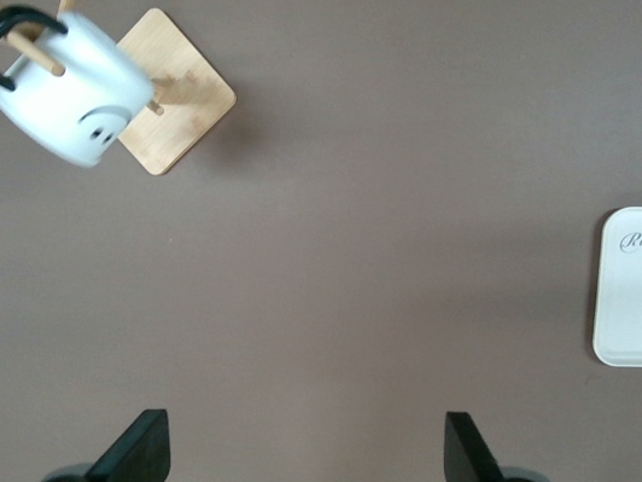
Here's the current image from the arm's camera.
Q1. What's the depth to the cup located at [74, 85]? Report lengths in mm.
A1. 363 mm

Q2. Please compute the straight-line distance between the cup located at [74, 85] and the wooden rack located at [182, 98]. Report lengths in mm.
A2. 285 mm

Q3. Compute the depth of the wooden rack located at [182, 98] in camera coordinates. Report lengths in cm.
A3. 63.9 cm

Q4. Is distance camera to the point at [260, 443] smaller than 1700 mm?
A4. yes

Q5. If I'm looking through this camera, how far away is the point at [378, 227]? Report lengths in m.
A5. 0.645 m

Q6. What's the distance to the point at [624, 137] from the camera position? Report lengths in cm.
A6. 60.3 cm

